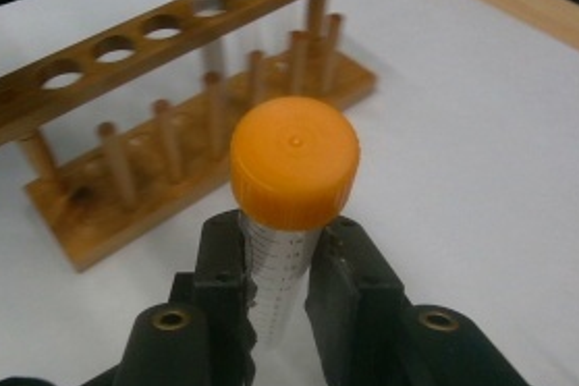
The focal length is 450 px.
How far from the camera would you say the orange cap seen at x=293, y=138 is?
Close to 5.9 cm.
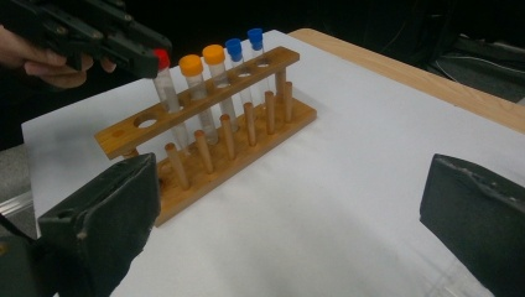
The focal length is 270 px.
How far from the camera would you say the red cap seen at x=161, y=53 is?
Close to 23.1 cm.
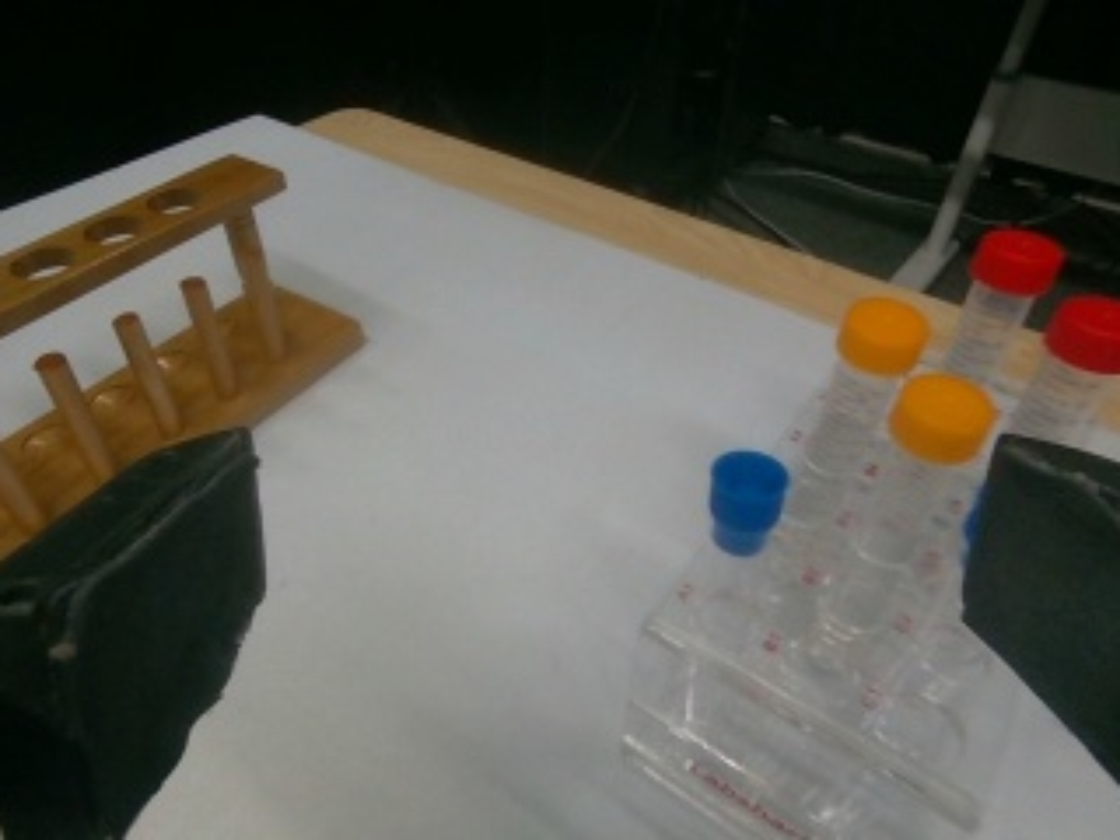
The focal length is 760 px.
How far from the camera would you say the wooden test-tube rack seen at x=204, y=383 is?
Close to 34.0 cm.
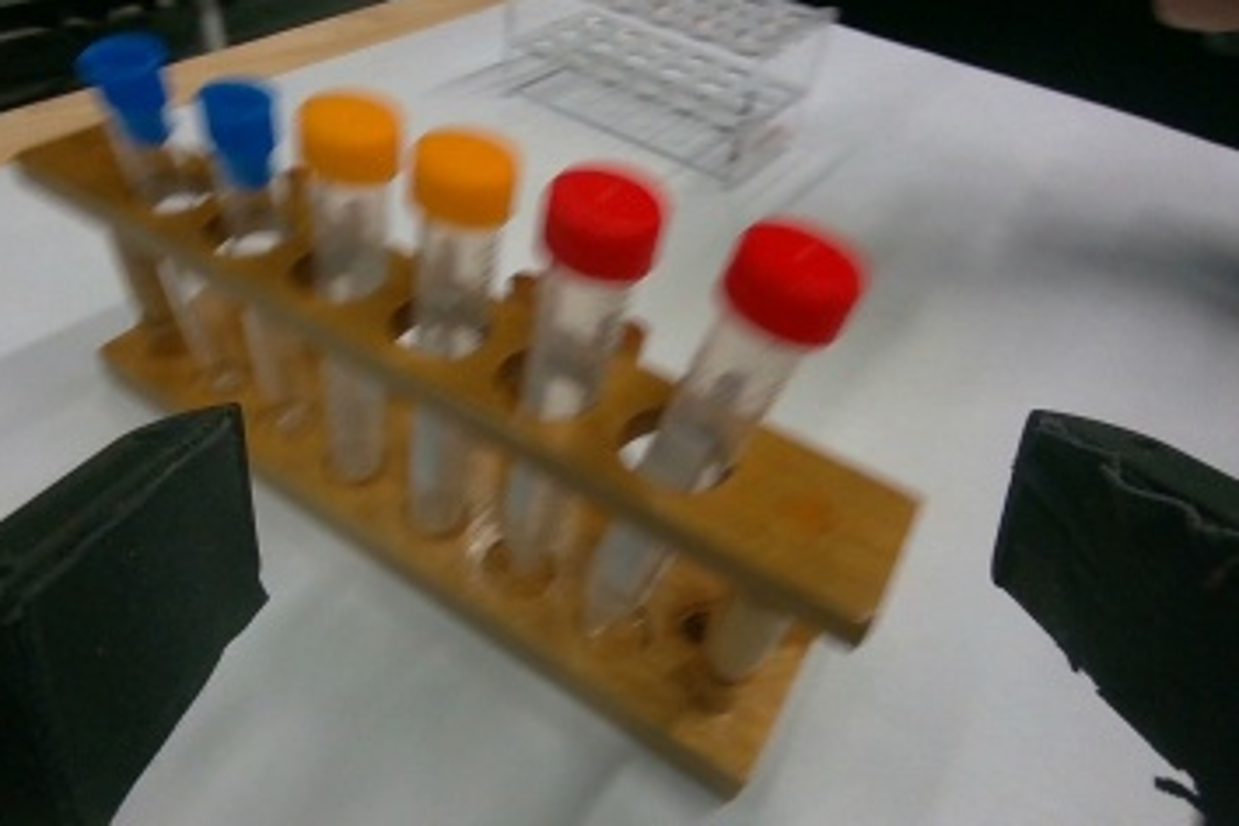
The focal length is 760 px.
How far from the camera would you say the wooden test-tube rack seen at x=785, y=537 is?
Close to 13.6 cm.
